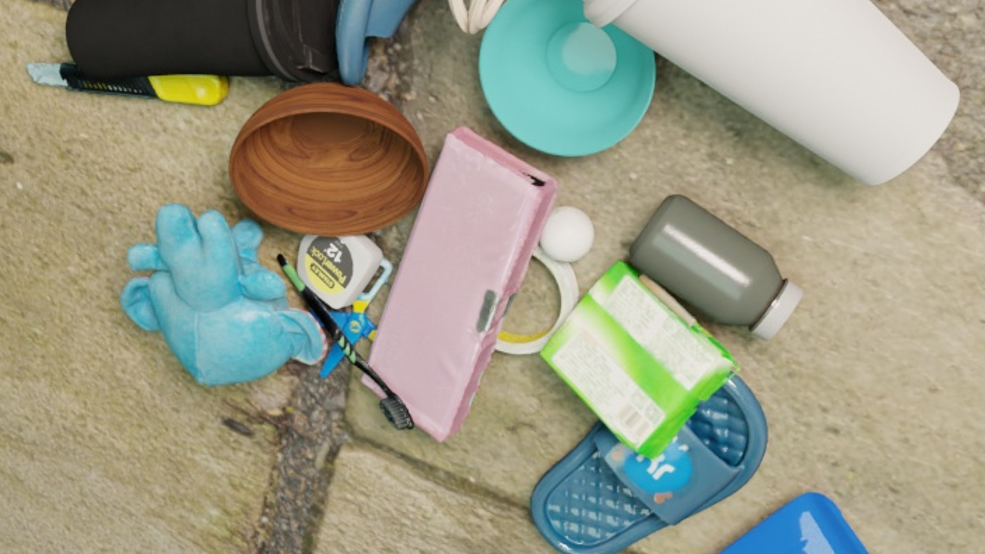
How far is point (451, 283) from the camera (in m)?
0.938
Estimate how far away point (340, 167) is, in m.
0.931
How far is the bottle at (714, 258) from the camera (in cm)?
87.6
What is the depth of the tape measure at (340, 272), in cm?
102.0
